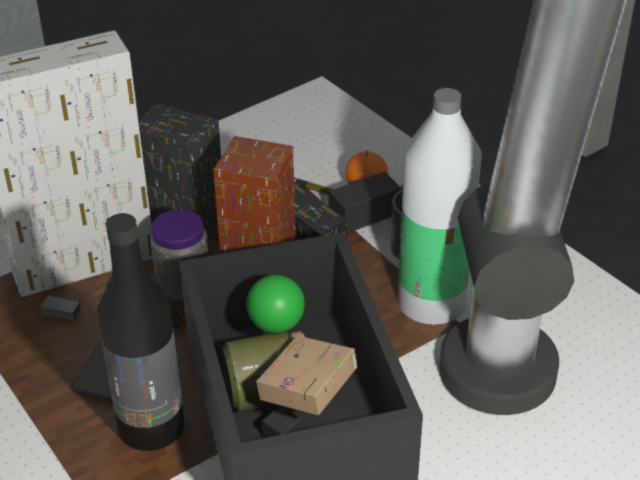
(1) width check, the ball @ (275, 304) vs 0.1 m: is it wider
Return a boolean.
Solution: False
(2) Depth estimate for the ball @ (275, 304), please. [meters] No need to be exact.
Solution: 1.3 m.
(3) The jar @ (175, 246) is how far from the camera? [meters] No need to be exact.
Solution: 1.4 m.
(4) From where this photo was taken, how far away is the bottle @ (435, 213)? [meters] No need to be exact.
Solution: 1.4 m.
